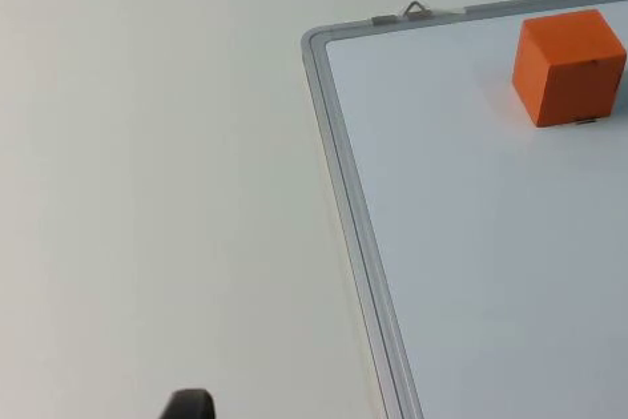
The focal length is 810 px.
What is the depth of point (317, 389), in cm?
42.7
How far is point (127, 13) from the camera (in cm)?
66.9
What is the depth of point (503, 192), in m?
0.50
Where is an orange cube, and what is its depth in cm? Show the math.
Pixel: (568, 67)
Edge pixels: (513, 76), (626, 59)
Apparent size = √((626 − 513)² + (76 − 59)²) = 114 px
Real size ≈ 7.3 cm
Distance from the camera = focal length × real size ÷ apparent size = 810 × 7.3 ÷ 114 = 51.9 cm
